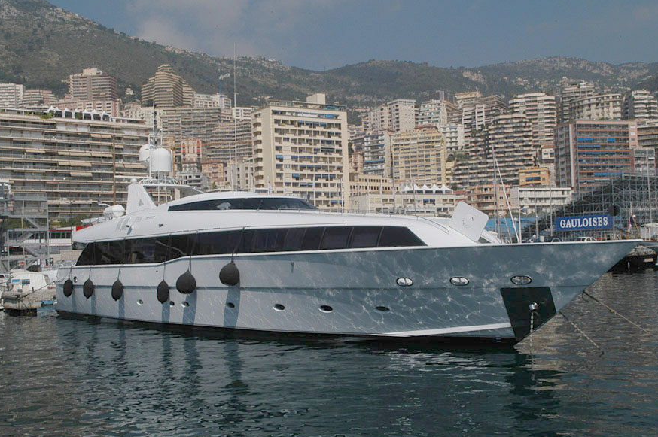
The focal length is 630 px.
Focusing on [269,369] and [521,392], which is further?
[269,369]

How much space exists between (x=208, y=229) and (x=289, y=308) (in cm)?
340

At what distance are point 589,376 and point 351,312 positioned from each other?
5316 millimetres

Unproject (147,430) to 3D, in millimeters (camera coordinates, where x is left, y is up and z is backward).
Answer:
(2681, -3145, -9210)

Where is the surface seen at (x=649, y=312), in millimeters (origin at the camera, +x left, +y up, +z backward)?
(-10902, -3206, -21234)

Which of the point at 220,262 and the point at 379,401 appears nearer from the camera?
the point at 379,401

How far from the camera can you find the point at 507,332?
13.4 meters

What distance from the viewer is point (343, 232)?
1468 centimetres

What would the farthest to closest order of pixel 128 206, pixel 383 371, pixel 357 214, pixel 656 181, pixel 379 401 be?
pixel 656 181, pixel 128 206, pixel 357 214, pixel 383 371, pixel 379 401

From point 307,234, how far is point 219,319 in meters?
3.87

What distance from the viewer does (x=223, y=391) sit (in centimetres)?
1130

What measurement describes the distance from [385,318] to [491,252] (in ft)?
9.40

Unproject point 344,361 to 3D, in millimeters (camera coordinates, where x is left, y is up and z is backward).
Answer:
(-325, -3011, -13109)

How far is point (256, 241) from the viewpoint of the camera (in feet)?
52.1

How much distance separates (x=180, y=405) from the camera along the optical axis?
10491 mm

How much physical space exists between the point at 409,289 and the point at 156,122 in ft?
49.0

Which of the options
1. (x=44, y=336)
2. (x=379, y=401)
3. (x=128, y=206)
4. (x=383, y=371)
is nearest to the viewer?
(x=379, y=401)

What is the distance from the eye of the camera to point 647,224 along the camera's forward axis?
59808 mm

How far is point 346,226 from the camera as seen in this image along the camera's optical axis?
14757 millimetres

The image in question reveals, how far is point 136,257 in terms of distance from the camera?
19.6 metres

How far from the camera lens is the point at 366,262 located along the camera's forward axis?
45.8 feet

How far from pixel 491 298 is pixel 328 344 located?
409 centimetres
